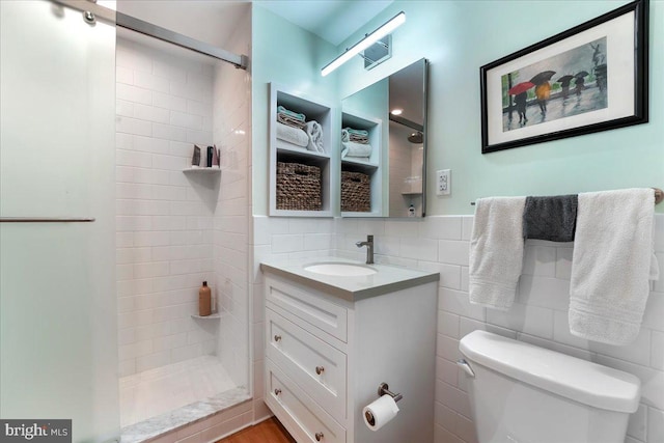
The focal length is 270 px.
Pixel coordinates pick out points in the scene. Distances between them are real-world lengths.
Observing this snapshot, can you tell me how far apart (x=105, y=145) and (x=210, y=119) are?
49.0 inches

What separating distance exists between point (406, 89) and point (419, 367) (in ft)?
4.45

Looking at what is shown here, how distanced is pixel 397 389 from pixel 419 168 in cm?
100

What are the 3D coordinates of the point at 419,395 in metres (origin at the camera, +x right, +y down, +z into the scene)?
(0.39, 0.78, 1.18)

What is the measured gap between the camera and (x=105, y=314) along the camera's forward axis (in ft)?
3.57

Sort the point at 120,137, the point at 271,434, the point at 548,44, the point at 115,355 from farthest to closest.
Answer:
the point at 120,137
the point at 271,434
the point at 115,355
the point at 548,44

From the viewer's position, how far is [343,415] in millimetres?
990

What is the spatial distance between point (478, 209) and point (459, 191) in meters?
0.20

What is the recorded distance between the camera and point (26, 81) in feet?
3.02

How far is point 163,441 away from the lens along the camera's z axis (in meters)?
1.30

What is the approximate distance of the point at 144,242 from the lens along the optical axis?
1.94 meters

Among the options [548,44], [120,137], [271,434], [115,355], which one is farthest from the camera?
[120,137]

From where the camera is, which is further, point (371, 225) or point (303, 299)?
point (371, 225)

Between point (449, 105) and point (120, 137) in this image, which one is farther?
point (120, 137)

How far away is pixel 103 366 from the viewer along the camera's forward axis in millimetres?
1097

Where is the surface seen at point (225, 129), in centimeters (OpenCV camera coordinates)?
(-78, -68, 194)

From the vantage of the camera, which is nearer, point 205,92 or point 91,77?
point 91,77

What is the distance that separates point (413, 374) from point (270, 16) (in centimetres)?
206

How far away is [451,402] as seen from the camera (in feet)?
3.90

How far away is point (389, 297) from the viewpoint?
105 cm

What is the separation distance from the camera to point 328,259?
5.53ft

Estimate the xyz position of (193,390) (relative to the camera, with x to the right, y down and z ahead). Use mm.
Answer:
(-903, 1102, 1728)

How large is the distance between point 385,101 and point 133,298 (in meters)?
2.17
